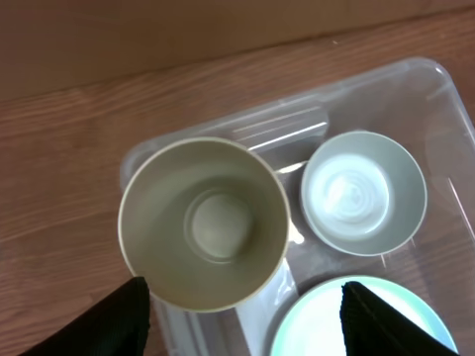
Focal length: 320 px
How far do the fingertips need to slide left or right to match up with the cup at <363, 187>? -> Right by 0.127 m
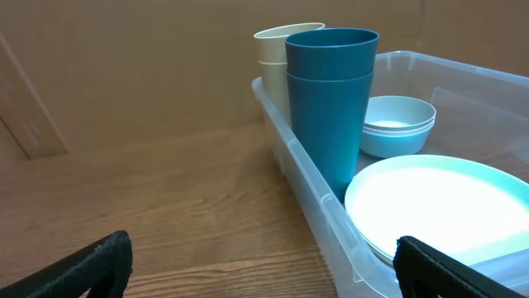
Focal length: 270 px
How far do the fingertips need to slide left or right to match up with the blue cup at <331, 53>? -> Right by 0.057 m
